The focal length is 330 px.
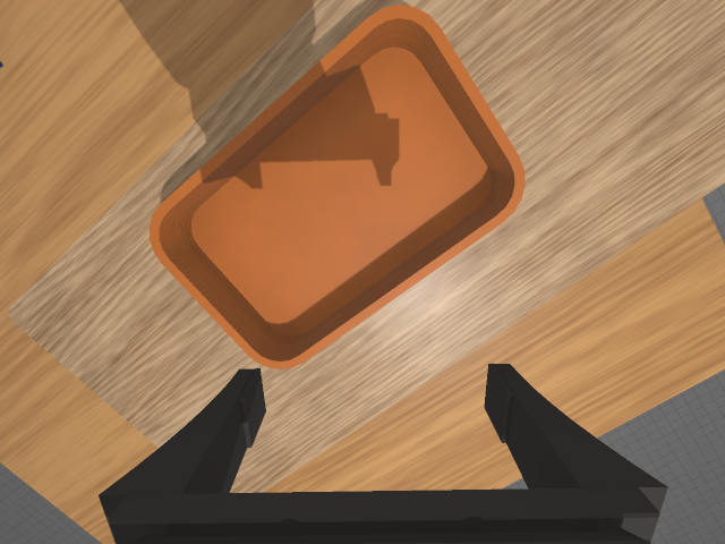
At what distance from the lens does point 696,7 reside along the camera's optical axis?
23.8 centimetres

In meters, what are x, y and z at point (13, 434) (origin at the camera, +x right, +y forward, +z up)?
(-0.366, 0.349, -0.170)

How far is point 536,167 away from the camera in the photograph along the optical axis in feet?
0.881

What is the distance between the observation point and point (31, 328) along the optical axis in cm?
31.5

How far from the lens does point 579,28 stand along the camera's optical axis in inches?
9.56

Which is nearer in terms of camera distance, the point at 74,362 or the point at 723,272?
the point at 723,272

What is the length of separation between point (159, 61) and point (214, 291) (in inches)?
7.10

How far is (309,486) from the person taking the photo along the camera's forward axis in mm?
360

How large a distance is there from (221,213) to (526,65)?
0.265 metres

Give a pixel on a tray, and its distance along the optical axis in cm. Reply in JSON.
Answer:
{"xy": [341, 192], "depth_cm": 27.4}

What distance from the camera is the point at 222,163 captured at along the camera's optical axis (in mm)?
227

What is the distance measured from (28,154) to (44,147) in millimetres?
16

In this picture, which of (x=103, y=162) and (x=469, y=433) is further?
(x=469, y=433)

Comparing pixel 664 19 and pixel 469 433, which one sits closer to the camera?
pixel 664 19

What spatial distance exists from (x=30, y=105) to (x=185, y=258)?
174 millimetres

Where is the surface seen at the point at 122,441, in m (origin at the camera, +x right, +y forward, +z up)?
(-0.251, 0.349, -0.177)

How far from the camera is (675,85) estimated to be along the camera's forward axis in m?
0.251

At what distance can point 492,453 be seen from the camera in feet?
1.131
